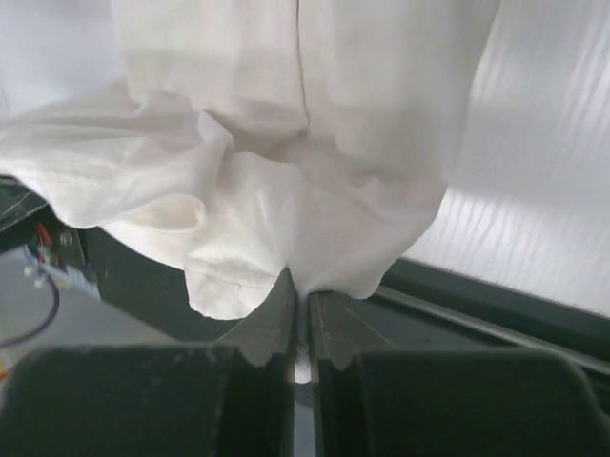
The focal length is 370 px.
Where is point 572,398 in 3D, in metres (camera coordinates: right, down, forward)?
(0.021, 0.013, 0.029)

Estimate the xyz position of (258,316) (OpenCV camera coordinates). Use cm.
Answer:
(-1.2, 2.2, 9.4)

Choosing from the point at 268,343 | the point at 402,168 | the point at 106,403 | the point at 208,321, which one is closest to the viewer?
the point at 106,403

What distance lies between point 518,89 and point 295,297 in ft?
0.462

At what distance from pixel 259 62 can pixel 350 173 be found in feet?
0.265

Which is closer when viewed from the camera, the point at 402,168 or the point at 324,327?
the point at 324,327

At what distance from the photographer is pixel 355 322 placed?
0.295ft

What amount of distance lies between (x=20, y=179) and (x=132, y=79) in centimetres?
9.7

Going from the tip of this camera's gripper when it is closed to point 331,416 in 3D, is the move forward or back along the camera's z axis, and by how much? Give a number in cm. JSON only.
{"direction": "back", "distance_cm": 9.7}

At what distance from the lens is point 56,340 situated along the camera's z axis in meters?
0.524

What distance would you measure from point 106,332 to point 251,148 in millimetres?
363

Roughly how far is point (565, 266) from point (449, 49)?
0.120 metres

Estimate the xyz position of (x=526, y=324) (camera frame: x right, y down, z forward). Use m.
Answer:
(0.125, 0.053, 0.208)

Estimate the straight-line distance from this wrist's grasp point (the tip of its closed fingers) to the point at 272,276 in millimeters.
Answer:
13

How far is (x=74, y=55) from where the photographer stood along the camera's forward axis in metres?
0.292

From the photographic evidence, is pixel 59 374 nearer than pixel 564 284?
Yes

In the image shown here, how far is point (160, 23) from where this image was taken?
0.734 ft

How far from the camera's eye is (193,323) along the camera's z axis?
0.346 meters

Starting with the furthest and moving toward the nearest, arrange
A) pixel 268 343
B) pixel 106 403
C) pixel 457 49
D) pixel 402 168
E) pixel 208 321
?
pixel 208 321 → pixel 402 168 → pixel 457 49 → pixel 268 343 → pixel 106 403

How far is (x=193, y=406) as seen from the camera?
0.029 meters

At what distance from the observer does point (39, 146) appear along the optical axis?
19.2 cm

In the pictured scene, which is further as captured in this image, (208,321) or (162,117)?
(208,321)

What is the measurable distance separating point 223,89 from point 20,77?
0.818 ft

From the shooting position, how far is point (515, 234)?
188mm

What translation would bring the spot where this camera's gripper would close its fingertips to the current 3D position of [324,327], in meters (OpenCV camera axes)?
(0.005, 0.005, -0.064)

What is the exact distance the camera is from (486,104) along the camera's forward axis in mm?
173

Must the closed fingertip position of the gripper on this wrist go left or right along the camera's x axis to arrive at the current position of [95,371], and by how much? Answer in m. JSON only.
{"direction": "left", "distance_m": 0.017}
